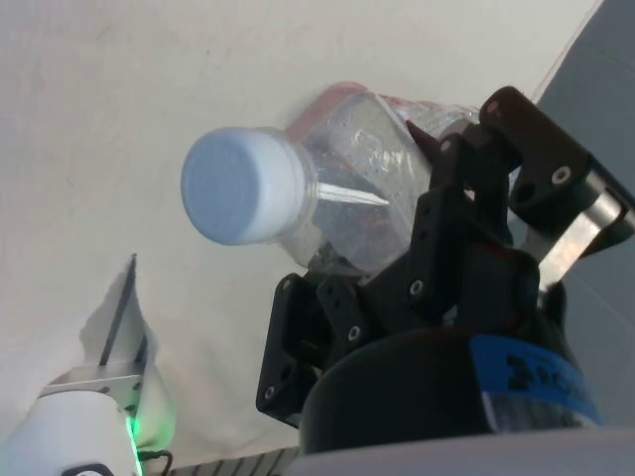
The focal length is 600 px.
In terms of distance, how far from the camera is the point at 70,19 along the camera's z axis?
1.395 ft

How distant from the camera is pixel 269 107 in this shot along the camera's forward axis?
0.554 metres

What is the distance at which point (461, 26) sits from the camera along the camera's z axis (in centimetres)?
59.9

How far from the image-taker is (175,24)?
0.463 meters

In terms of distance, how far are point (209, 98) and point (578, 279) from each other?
101.7 cm

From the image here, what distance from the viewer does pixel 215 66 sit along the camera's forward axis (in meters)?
0.502

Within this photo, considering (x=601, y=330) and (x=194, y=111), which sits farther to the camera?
(x=601, y=330)

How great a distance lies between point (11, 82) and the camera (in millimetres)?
434

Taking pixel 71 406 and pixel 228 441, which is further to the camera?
pixel 228 441

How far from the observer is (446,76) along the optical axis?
2.085ft

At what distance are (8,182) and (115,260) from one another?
0.428 feet

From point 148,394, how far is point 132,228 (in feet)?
0.703

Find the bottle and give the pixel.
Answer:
[349,201]

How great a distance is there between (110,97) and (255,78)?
12.3 cm

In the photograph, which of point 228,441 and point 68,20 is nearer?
point 68,20

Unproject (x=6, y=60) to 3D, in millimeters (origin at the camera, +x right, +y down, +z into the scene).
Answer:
(-218, -131, 423)

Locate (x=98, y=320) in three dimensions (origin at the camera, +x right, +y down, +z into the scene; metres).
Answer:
(-0.228, 0.074, 0.627)

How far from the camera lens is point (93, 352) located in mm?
653
